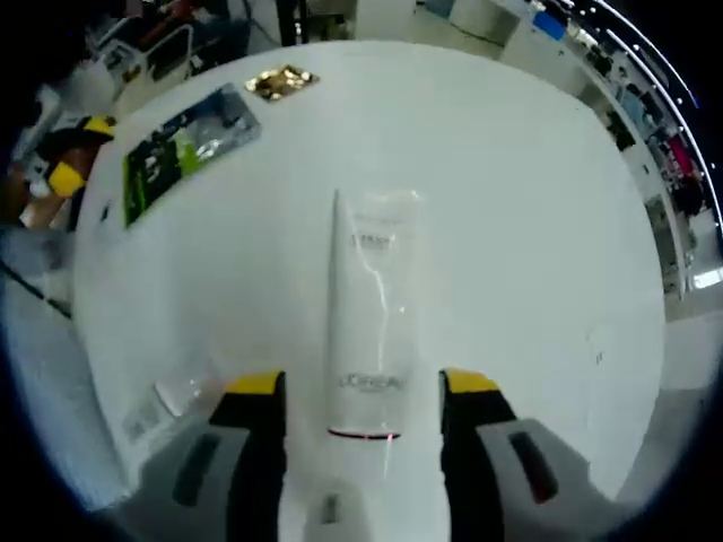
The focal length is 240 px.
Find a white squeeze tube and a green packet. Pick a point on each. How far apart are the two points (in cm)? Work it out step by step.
White squeeze tube: pixel (373, 339), depth ≈ 14.2 cm
Green packet: pixel (217, 124), depth ≈ 16.1 cm
Offset in the image plane ≈ 23.1 cm
Depth offset = 16.1 − 14.2 = 1.9 cm
Total distance = √(offset in the image plane² + depth offset²) = √(23.1² + 1.9²) = 23.2 cm
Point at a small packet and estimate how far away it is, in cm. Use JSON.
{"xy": [277, 84], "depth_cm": 18.0}
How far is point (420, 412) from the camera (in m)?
0.135
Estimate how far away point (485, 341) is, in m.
0.149
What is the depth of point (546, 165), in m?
0.198
